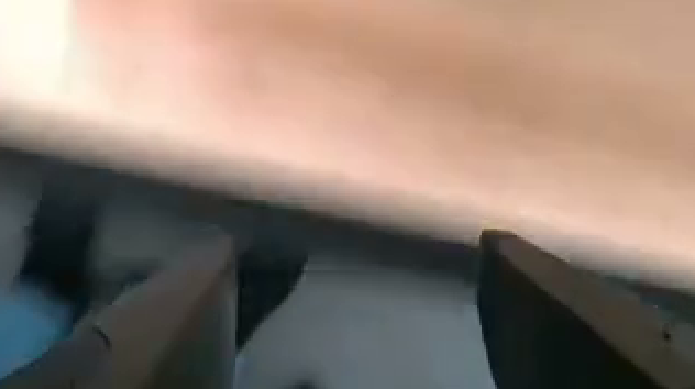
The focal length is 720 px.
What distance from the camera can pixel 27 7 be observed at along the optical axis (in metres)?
0.17

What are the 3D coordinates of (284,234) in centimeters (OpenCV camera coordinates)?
(-1.8, 1.1, 20.0)

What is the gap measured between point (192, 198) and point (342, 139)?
45mm

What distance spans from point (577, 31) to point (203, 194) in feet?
0.34

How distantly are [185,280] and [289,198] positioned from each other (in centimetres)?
11.2

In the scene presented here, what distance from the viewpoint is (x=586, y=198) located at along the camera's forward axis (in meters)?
0.19

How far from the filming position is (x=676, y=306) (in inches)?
8.21

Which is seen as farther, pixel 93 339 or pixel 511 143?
pixel 511 143

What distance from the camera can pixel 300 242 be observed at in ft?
0.66

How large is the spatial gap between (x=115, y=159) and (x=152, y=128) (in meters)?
0.01

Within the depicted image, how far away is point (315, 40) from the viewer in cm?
17.5

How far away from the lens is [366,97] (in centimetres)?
18.2

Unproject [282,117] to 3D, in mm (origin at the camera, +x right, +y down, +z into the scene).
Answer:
(-17, -20, 185)

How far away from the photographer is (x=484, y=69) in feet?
0.58

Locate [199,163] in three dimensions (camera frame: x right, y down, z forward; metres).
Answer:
(-0.041, -0.008, 0.192)

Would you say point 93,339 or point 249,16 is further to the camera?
point 249,16

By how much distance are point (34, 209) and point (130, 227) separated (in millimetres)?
28

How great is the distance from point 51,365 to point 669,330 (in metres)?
0.06

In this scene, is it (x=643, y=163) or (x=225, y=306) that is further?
(x=643, y=163)

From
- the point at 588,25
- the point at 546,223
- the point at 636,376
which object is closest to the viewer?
the point at 636,376

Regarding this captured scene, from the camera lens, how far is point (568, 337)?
0.08 metres

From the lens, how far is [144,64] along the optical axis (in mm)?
179

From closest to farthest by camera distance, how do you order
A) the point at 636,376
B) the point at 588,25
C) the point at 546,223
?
1. the point at 636,376
2. the point at 588,25
3. the point at 546,223
